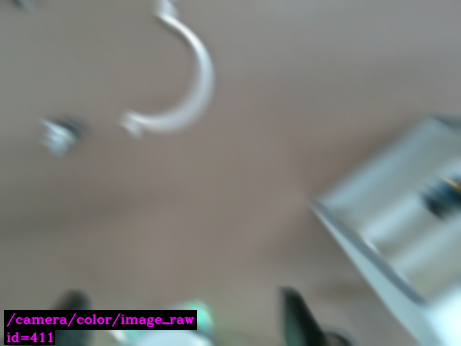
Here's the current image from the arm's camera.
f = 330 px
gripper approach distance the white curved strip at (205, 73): 35.9 centimeters
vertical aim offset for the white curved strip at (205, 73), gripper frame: up: 18.8 centimeters
